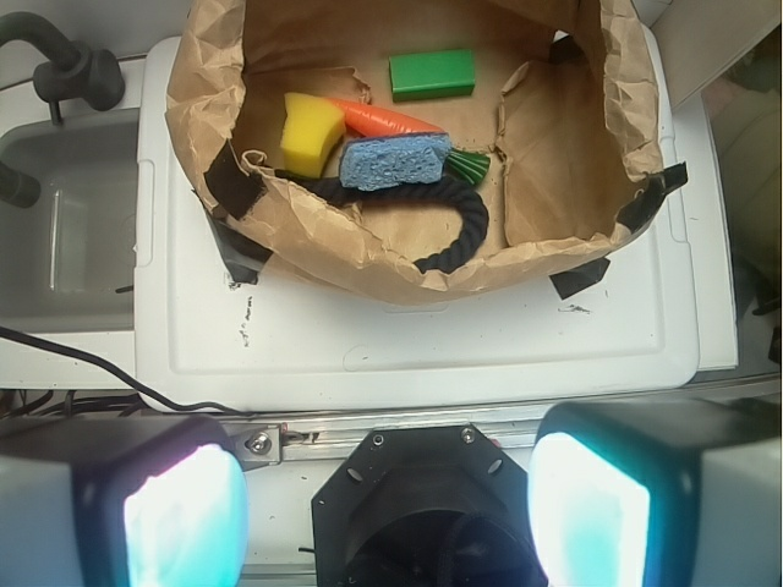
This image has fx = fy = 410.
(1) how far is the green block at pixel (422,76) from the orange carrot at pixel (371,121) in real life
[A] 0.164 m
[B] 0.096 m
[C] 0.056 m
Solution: [C]
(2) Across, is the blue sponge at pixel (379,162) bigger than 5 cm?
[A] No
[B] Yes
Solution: [A]
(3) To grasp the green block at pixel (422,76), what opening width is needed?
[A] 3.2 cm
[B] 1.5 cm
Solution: [A]
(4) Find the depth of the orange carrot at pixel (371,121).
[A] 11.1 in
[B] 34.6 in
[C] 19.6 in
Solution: [A]
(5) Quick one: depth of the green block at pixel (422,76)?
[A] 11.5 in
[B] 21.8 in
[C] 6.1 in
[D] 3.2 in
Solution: [A]
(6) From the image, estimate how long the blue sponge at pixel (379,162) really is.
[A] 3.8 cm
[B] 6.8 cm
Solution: [B]
